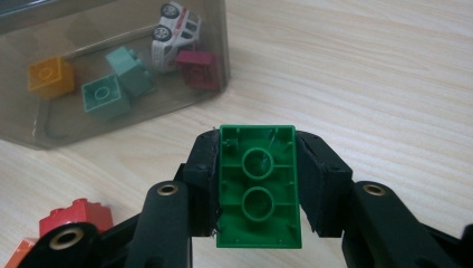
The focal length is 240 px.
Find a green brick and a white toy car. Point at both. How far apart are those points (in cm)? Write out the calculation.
Green brick: pixel (257, 185), depth ≈ 9.0 cm
White toy car: pixel (174, 29), depth ≈ 14.6 cm
Difference across the image ≈ 9.4 cm
Depth difference = 14.6 − 9.0 = 5.6 cm
Straight-line distance = √(difference across the image² + depth difference²) = √(9.4² + 5.6²) = 10.9 cm
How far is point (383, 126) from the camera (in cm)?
19.6
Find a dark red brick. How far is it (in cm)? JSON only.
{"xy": [198, 67], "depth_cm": 18.3}
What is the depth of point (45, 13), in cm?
10.5
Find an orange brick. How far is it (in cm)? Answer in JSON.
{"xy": [52, 75], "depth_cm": 14.6}
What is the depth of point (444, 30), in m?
0.233
